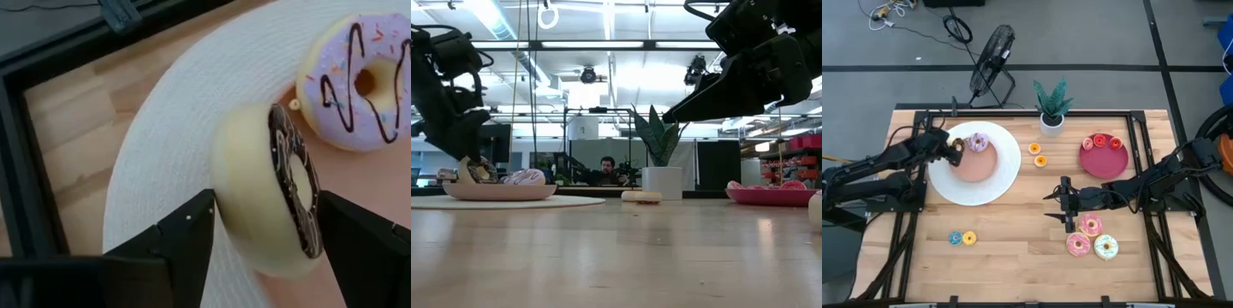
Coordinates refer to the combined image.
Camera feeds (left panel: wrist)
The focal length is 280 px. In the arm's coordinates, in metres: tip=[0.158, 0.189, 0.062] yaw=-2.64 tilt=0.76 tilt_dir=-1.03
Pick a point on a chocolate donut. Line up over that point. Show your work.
Chocolate donut: pixel (282, 197)
Spot straight below the gripper: (267, 205)
Gap right in the image ≈ 0.005 m
Gap up in the image ≈ -0.002 m
Image right, in the arm's axes = (cos(yaw), sin(yaw)) = (cos(-2.64), sin(-2.64)) = (-0.877, -0.481)
Image up, in the arm's axes = (-sin(yaw), cos(yaw)) = (0.481, -0.877)
Move = gap right × image right + gap up × image up = 0.005 × (-0.877, -0.481) + (-0.002) × (0.481, -0.877) = (-0.005, -0.001) m
Target = tip + move = (0.158, 0.189) + (-0.005, -0.001) = (0.153, 0.188) m
Length of the move = √((-0.005)² + (-0.001)²) = 0.005 m
Lined up to begin with (within 0.02 m)? 0.005 < 0.02, so yes
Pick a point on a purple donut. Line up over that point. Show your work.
Purple donut: pixel (368, 78)
Spot straight below the gripper: (267, 205)
Gap right in the image ≈ 0.064 m
Gap up in the image ≈ 0.082 m
Image right, in the arm's axes = (cos(yaw), sin(yaw)) = (cos(-2.64), sin(-2.64)) = (-0.877, -0.481)
Image up, in the arm's axes = (-sin(yaw), cos(yaw)) = (0.481, -0.877)
Move = gap right × image right + gap up × image up = 0.064 × (-0.877, -0.481) + 0.082 × (0.481, -0.877) = (-0.017, -0.103) m
Target = tip + move = (0.158, 0.189) + (-0.017, -0.103) = (0.141, 0.086) m
Length of the move = √((-0.017)² + (-0.103)²) = 0.104 m
Lined up to begin with (within 0.02 m)? 0.104 ≥ 0.02, so no
